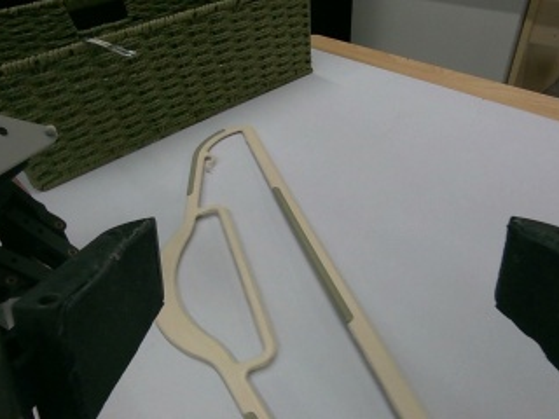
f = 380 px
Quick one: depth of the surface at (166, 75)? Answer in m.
Around 0.413 m
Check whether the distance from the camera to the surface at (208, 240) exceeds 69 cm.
No
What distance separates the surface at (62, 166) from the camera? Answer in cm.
Around 39.1 cm
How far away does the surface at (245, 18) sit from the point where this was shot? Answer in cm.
Around 43.7 cm
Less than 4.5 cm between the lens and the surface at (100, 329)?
No
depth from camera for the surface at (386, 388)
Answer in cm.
Around 20.6 cm
